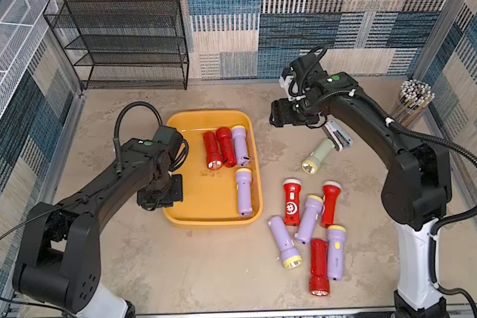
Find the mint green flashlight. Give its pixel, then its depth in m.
(310, 165), 0.980 m
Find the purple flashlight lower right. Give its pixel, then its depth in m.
(337, 234), 0.855 m
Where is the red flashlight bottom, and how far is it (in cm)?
(319, 281), 79.1 cm
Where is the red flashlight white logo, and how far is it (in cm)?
(292, 188), 93.6 cm
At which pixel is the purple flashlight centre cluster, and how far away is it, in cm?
(313, 207), 90.0 cm
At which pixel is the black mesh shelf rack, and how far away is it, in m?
(116, 35), 1.113 m
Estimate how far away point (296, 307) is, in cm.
79.1
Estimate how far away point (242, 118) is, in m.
1.034
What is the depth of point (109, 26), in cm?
108.2
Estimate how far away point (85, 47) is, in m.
1.110
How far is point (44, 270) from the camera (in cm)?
45.5
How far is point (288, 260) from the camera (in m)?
0.825
